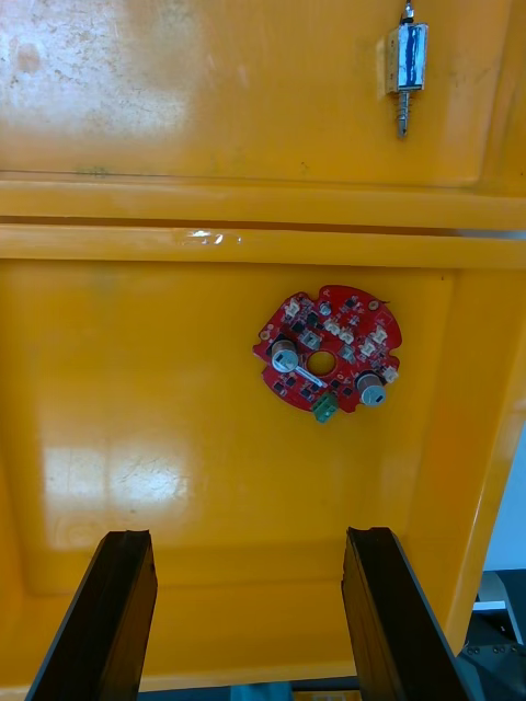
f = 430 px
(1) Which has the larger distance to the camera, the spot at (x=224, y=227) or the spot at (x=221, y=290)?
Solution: the spot at (x=221, y=290)
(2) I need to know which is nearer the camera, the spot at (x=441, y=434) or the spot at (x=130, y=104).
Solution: the spot at (x=130, y=104)
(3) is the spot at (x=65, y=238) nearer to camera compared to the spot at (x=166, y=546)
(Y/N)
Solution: Y
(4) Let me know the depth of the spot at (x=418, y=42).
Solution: 218 millimetres
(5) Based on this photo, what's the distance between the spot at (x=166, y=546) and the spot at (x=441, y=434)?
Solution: 221 millimetres
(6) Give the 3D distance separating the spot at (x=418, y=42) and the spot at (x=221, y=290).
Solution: 168 millimetres
